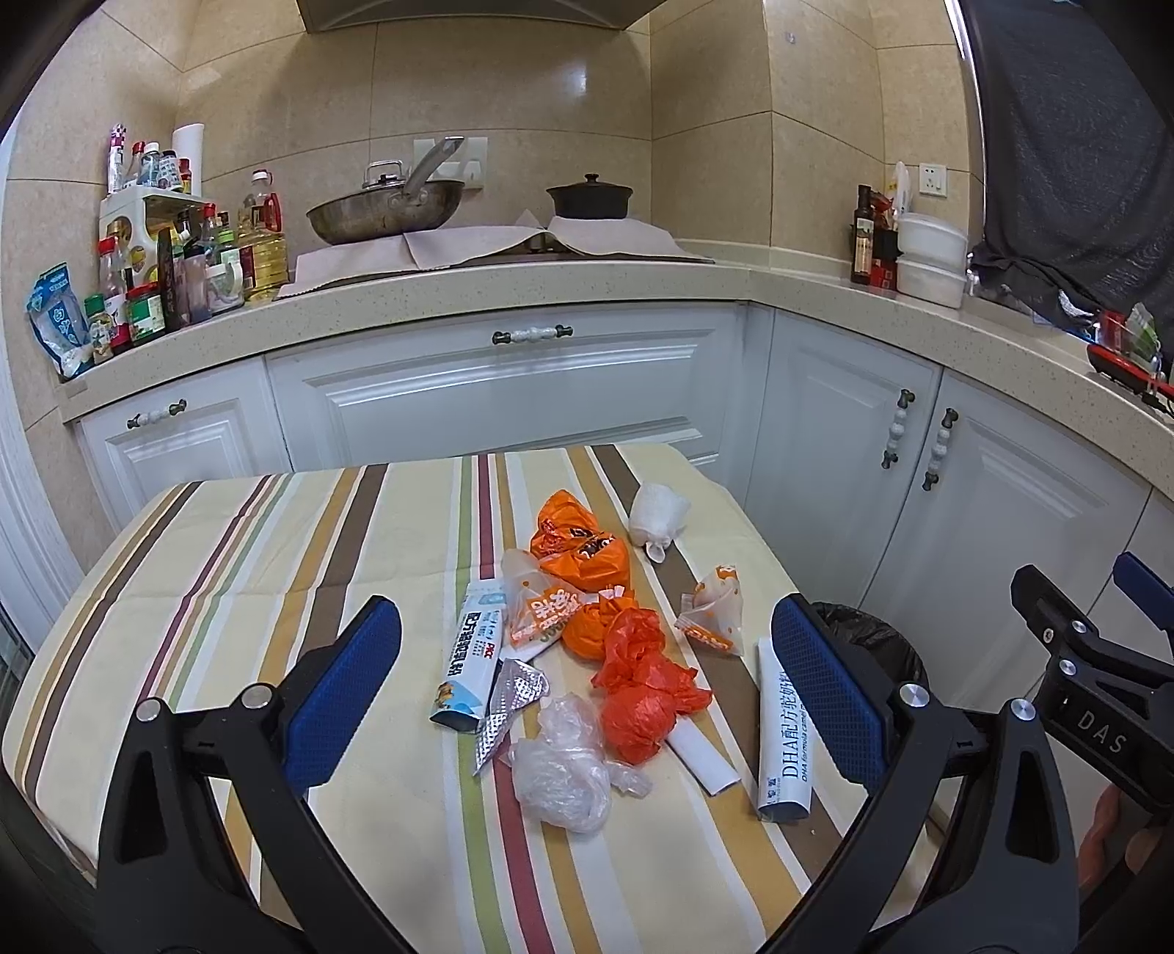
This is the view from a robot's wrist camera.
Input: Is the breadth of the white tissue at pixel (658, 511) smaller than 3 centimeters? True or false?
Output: false
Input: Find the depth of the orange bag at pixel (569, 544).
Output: 34.1 centimeters
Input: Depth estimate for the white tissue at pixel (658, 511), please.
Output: 37.9 centimeters
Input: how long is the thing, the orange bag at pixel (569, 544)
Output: 8.3 centimeters
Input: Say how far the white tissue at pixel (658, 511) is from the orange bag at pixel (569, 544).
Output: 8.6 centimeters
